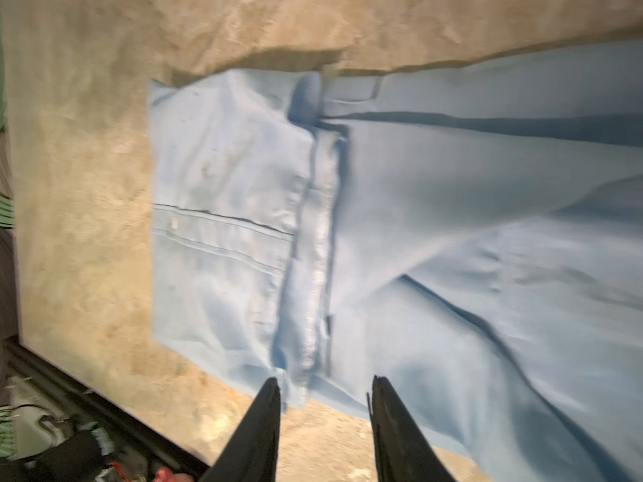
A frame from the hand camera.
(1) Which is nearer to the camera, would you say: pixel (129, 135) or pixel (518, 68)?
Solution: Pixel (518, 68)
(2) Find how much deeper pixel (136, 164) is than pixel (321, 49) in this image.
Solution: 4.1in
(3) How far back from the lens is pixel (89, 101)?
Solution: 13.3in
